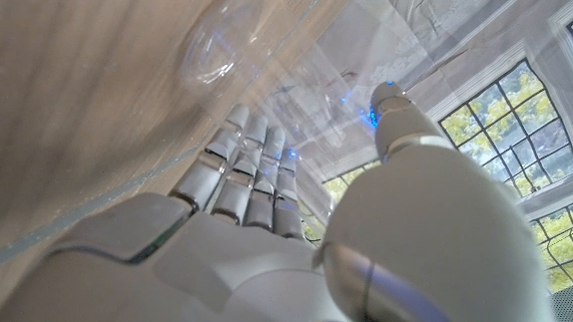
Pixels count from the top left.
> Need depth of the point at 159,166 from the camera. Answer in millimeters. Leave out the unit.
209
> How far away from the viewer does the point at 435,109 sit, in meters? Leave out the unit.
0.478
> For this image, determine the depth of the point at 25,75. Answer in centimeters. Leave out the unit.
5.5
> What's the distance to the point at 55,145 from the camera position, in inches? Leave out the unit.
3.1
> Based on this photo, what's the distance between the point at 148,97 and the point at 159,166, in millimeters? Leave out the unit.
121
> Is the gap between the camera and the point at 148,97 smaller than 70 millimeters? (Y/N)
N
